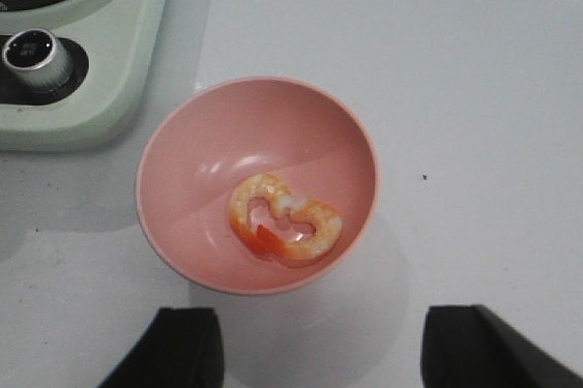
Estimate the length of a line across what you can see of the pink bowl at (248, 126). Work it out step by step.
Actual span ≈ 13.2 cm
Edge pixels: (136, 186), (377, 186)
Span in pixels = 377 − 136 = 241 px
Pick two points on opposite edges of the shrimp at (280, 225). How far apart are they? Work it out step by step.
Actual span ≈ 3.9 cm
Edge pixels: (266, 253), (294, 198)
Span in pixels = √((294 − 266)² + (253 − 198)²) = 62 px
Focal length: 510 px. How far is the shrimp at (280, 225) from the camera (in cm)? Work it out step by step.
Depth = focal length × actual span / span in pixels = 510 × 3.9 / 62 = 32.1 cm
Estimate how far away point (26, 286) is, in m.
0.321
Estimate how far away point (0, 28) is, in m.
0.329
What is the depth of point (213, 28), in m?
0.402
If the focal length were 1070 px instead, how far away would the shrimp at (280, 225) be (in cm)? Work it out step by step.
Depth = focal length × actual span / span in pixels = 1070 × 3.9 / 62 = 67.3 cm
